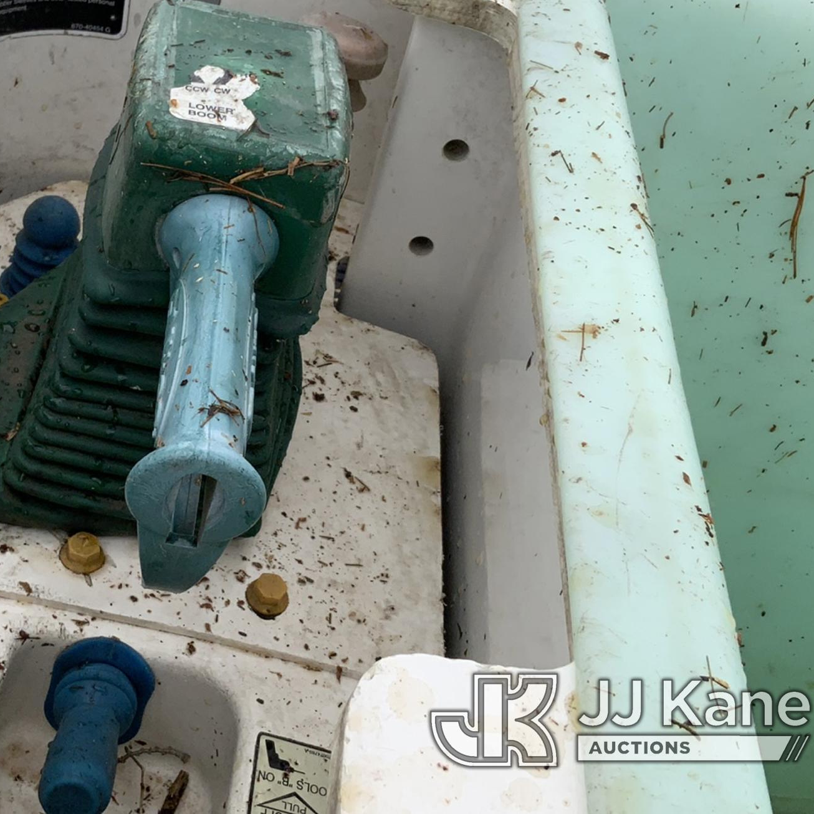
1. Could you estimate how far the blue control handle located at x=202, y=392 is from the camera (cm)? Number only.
66.6
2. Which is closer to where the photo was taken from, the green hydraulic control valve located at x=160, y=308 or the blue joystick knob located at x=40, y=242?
green hydraulic control valve
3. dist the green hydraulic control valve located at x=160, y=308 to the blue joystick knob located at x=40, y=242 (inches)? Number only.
7.1
